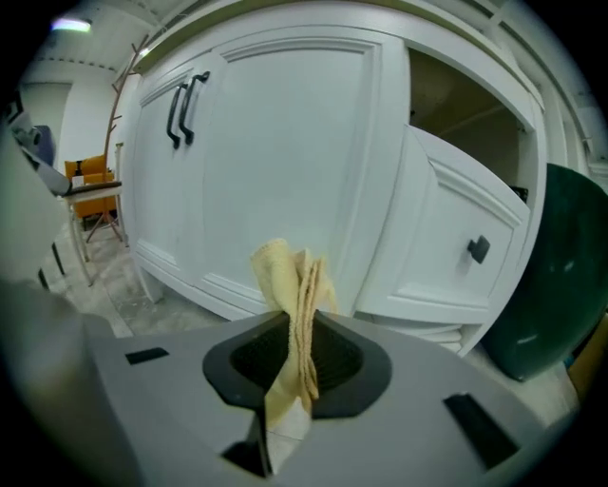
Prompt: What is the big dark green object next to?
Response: It is next to the white cabinet, on its right side.

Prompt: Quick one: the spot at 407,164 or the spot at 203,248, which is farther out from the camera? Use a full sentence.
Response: Of the pair the spot at 203,248 and the spot at 407,164, the one farther out is the spot at 203,248.

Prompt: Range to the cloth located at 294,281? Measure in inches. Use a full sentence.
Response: The camera sees the cloth located at 294,281 at a depth of 4.1 inches.

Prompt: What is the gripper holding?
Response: A folded, pale yellow cloth.

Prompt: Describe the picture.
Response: A gripper holds a pale yellow cloth in front of a white cabinet with dark handles, with a large dark green object to the right and an orange item and a wooden stand in the background on the left.

